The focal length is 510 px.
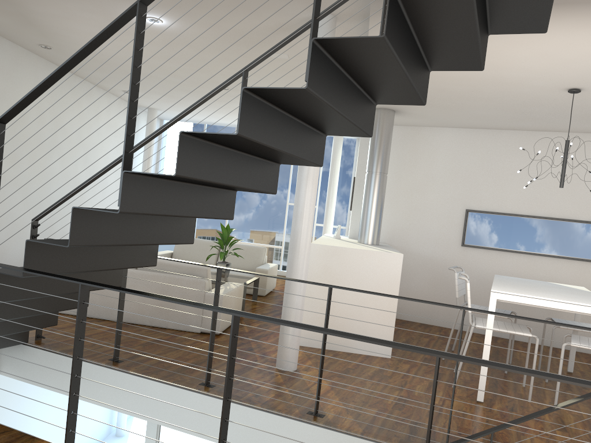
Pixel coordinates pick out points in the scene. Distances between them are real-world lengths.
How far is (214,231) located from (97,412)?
3.33m

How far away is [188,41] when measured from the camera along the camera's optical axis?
4.31 metres

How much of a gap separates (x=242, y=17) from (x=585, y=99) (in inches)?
106

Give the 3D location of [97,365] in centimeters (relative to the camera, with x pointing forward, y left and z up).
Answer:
(323, 125, -83)

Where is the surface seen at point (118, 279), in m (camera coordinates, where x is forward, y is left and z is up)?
(3.13, 1.08, -0.27)

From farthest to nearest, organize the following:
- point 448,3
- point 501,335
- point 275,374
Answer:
point 501,335 → point 275,374 → point 448,3

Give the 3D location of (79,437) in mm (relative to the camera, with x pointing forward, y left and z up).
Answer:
(7045, 2976, -2792)

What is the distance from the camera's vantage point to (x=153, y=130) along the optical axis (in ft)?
25.5

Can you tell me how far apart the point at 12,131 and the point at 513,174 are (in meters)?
5.14

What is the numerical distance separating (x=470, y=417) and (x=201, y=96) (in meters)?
5.00

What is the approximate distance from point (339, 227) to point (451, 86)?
2053 mm

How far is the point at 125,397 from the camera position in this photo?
3150 millimetres

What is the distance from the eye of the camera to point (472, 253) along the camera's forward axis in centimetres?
555

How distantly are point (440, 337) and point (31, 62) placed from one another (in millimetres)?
5016

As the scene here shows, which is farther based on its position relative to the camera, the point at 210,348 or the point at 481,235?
the point at 481,235

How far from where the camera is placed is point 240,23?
3.74 m

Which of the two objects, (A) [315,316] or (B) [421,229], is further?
(B) [421,229]

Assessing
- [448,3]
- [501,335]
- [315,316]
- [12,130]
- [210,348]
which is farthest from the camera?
[501,335]

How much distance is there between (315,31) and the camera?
1742 mm

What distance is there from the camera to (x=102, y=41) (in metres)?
2.10

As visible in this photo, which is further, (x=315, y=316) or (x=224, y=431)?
(x=315, y=316)

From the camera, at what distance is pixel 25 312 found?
2833mm

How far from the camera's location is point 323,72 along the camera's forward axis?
1.84 metres
